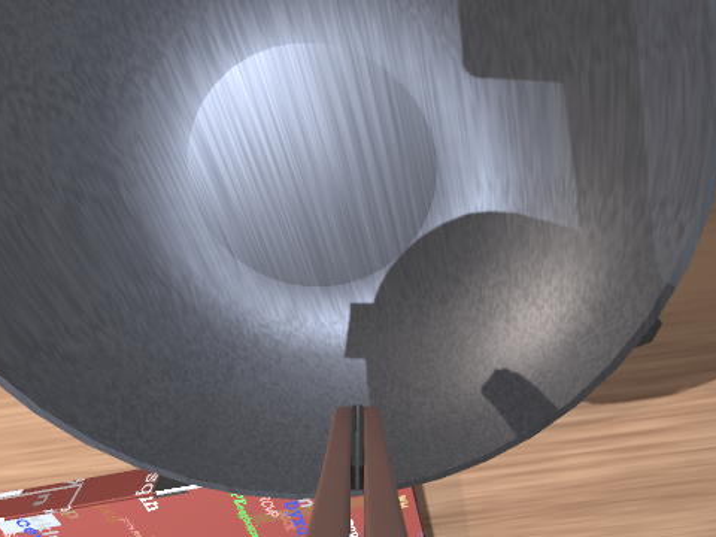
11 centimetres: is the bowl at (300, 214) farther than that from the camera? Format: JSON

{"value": true}

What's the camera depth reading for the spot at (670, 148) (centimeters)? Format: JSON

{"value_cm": 10.5}

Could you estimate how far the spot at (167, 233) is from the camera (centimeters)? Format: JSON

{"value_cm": 14.8}

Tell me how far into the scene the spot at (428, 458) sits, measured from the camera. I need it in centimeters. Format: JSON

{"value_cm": 14.8}

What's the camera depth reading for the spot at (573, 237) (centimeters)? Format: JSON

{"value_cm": 13.2}

